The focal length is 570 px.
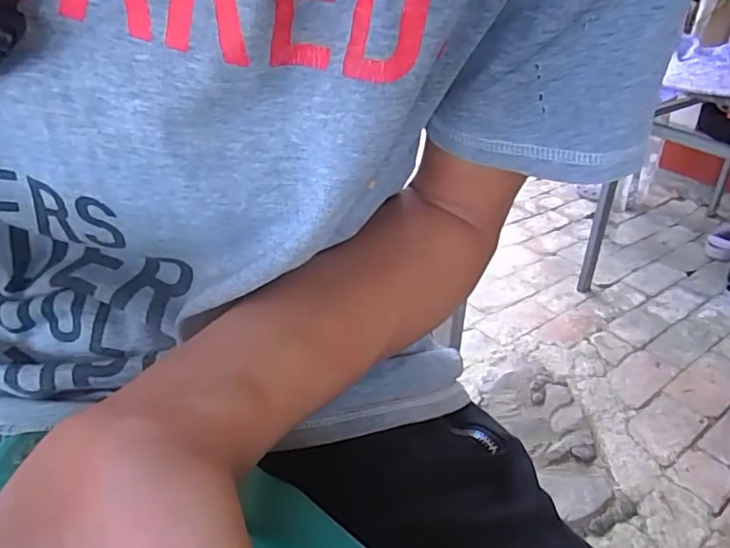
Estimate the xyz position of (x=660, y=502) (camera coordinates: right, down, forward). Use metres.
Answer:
(0.494, 0.380, 0.894)

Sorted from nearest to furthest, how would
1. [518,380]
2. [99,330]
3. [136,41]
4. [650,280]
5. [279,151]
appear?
[136,41], [279,151], [99,330], [518,380], [650,280]

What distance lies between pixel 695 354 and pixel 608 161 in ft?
3.885

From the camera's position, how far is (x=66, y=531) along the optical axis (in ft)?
0.577

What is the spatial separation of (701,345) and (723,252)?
48.4 centimetres

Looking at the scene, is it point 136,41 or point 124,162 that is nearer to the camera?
point 136,41

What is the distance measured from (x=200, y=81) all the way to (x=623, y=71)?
174mm

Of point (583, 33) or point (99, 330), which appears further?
point (99, 330)

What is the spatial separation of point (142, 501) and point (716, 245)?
6.066 ft

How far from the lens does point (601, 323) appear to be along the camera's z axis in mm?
1342

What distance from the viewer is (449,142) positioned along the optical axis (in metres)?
0.292

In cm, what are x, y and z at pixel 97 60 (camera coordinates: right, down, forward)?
(-9.2, -7.4, 20.8)

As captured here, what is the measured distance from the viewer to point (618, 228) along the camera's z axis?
68.05 inches

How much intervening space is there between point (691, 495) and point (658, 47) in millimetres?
923

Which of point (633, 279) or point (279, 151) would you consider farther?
point (633, 279)

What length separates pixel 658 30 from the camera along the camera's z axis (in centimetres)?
22.8

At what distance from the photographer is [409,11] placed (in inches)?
7.33

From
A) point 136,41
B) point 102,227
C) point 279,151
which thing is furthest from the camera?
point 102,227

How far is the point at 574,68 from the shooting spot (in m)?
0.246

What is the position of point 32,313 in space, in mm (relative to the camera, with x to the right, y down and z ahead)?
(-158, 19, 290)

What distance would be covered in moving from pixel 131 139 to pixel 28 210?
75mm

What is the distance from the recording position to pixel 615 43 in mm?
235

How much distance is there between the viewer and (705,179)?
75.55 inches
